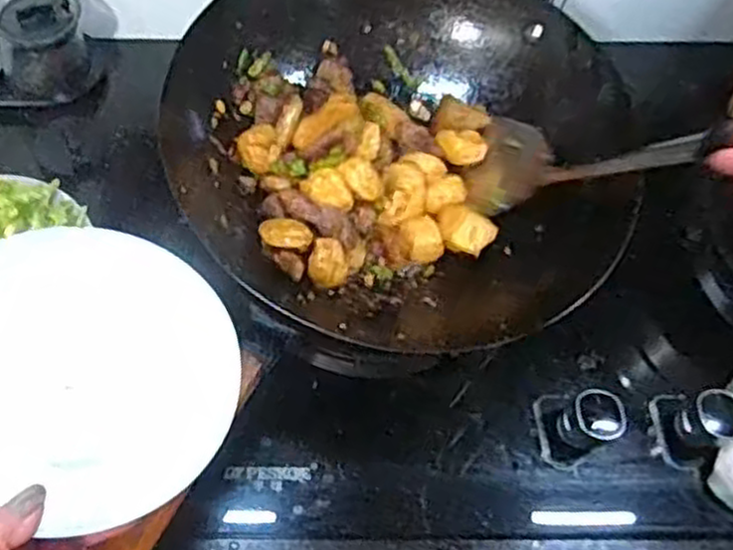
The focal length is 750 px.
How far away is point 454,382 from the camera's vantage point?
61.0 centimetres

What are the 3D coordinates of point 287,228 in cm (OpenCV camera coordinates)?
(-6.0, -3.2, 54.8)

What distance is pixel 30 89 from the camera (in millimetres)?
703

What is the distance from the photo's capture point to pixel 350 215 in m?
0.595

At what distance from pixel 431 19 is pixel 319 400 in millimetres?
320

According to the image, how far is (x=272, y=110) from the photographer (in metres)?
0.601

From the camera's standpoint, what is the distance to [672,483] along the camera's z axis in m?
0.619

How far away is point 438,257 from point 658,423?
0.719 ft

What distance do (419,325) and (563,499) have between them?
0.170 m

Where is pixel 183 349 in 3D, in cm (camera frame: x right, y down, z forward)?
(-9.4, 3.8, 37.3)

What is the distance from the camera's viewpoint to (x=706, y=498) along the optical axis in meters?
0.617

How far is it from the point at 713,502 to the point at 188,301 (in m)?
0.446

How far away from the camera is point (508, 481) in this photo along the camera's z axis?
0.595 meters

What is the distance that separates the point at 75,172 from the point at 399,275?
0.313m

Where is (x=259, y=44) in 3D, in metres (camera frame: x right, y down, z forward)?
(-0.090, -0.181, 0.614)

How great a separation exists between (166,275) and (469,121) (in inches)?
13.42

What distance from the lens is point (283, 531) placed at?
1.765ft

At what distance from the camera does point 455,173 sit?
0.639 m
